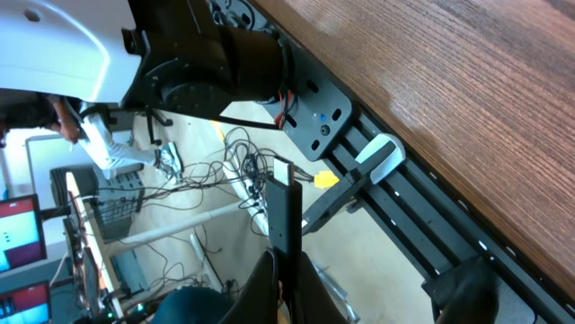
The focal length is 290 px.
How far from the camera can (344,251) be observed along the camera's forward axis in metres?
1.09

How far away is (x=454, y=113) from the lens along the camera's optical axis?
0.20m

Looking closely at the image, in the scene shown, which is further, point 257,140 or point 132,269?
point 132,269

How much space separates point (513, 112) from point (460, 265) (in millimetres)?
103

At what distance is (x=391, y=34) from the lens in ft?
0.73

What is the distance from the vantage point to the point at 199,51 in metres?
0.18

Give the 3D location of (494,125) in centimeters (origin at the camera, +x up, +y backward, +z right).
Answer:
(2.3, -18.6, 13.5)

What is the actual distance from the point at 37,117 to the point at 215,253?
4.626 ft

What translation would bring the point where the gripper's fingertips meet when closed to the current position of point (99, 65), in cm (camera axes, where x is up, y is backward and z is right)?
(8.5, -5.7, -9.7)

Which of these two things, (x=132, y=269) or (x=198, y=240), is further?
(x=132, y=269)

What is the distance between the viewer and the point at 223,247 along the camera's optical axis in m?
1.97

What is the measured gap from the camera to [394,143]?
20.9 centimetres

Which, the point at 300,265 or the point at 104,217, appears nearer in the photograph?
the point at 300,265

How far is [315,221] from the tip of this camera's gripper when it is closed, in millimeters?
157

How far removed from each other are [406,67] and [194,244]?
226.3 centimetres

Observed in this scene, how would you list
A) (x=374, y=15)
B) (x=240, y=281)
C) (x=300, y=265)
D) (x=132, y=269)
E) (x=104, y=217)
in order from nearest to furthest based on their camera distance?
(x=300, y=265) → (x=374, y=15) → (x=240, y=281) → (x=104, y=217) → (x=132, y=269)

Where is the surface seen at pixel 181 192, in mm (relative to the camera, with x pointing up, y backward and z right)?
(-234, -2209, -780)

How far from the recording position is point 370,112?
238 millimetres

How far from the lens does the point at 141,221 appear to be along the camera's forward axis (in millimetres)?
3016

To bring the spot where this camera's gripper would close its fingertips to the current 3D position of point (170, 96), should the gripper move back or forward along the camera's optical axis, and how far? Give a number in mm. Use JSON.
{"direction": "forward", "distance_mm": 91}

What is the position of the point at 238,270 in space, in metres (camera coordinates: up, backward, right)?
(-0.703, -1.876, -0.298)

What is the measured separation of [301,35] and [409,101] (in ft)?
0.41

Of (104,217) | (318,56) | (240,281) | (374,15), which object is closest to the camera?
(374,15)

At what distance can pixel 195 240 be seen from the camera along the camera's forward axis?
220.4cm

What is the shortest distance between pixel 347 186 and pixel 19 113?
7.267 feet

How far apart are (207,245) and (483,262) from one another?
211.5cm

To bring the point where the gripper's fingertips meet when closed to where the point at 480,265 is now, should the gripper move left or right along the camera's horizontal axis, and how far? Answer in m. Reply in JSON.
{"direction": "right", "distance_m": 0.125}
